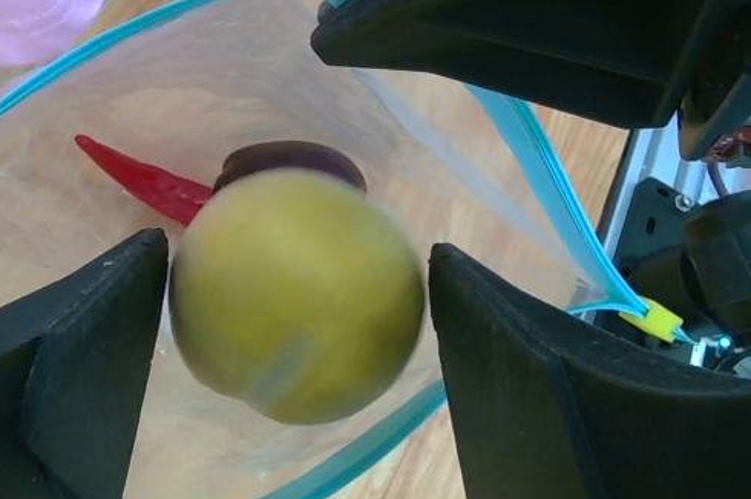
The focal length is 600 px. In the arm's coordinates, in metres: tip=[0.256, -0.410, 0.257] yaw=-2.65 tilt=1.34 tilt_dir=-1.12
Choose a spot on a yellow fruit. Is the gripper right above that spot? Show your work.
Yellow fruit: pixel (299, 293)
Where the gripper would land: (296, 249)
Error right in the picture ≈ -0.003 m
Error up in the picture ≈ -0.018 m
Picture right, in the arm's axes = (cos(yaw), sin(yaw)) = (cos(-2.65), sin(-2.65)) = (-0.882, -0.472)
Picture up, in the arm's axes = (-sin(yaw), cos(yaw)) = (0.472, -0.882)
Move = error right · picture right + error up · picture up = -0.003 · (-0.882, -0.472) + (-0.018) · (0.472, -0.882) = (-0.006, 0.017) m
Goal = tip + move = (0.256, -0.410) + (-0.006, 0.017) = (0.250, -0.393) m
Length of the move = √((-0.006)² + 0.017²) = 0.018 m
Lined up (within 0.02 m)? 0.018 < 0.02, so yes
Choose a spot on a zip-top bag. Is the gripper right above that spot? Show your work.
Zip-top bag: pixel (29, 201)
Where the gripper would land: (296, 249)
Error right in the picture ≈ -0.135 m
Error up in the picture ≈ 0.100 m
Picture right, in the arm's axes = (cos(yaw), sin(yaw)) = (cos(-2.65), sin(-2.65)) = (-0.882, -0.472)
Picture up, in the arm's axes = (-sin(yaw), cos(yaw)) = (0.472, -0.882)
Move = error right · picture right + error up · picture up = -0.135 · (-0.882, -0.472) + 0.100 · (0.472, -0.882) = (0.166, -0.024) m
Goal = tip + move = (0.256, -0.410) + (0.166, -0.024) = (0.422, -0.434) m
Length of the move = √(0.166² + (-0.024)²) = 0.168 m
Lined up (within 0.02 m)? 0.168 ≥ 0.02, so no
